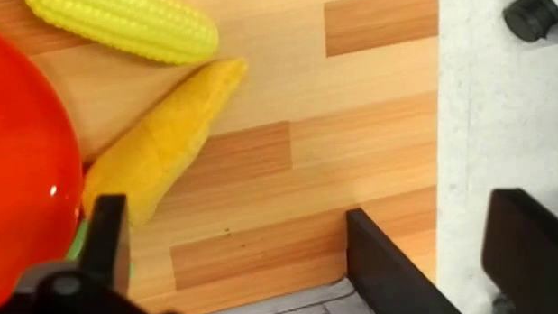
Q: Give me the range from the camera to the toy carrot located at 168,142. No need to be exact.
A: 31 cm.
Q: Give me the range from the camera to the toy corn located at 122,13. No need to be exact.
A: 28 cm.
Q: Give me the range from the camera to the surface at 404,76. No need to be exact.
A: 37 cm.
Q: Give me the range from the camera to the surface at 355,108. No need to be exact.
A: 36 cm.
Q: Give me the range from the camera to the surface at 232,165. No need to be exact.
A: 35 cm.
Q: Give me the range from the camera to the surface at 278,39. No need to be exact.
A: 34 cm.
